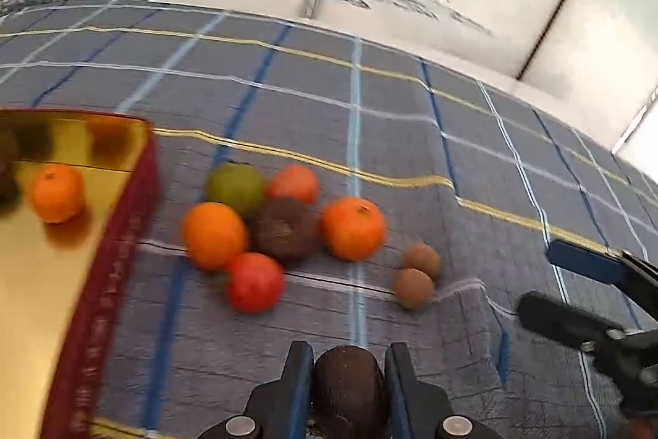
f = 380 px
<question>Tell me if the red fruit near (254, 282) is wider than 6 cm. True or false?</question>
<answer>False</answer>
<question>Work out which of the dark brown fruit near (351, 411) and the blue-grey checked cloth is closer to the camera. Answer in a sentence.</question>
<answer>The nearer to the camera, of the dark brown fruit near (351, 411) and the blue-grey checked cloth, is the dark brown fruit.</answer>
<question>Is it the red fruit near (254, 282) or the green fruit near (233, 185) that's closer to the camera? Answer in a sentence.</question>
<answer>Out of the red fruit near (254, 282) and the green fruit near (233, 185), closest to the camera is the red fruit.</answer>
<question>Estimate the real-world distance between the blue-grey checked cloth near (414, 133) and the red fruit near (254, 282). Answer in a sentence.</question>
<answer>Taking depth into account, the blue-grey checked cloth and the red fruit near (254, 282) are 25.6 cm apart.</answer>
